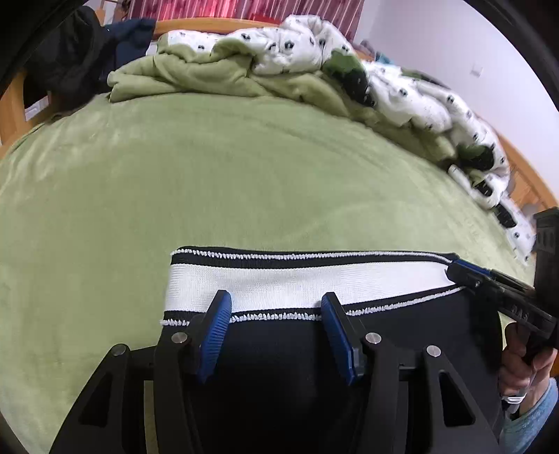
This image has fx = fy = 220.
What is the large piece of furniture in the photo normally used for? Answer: Sleeping or resting
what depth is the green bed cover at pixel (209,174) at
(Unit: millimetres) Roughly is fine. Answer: Estimated at 228 millimetres.
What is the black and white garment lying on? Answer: It is lying on a bed with a plain green cover.
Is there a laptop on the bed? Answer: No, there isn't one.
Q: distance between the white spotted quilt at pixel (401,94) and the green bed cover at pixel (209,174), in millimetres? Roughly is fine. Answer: Somewhere around 571 millimetres.
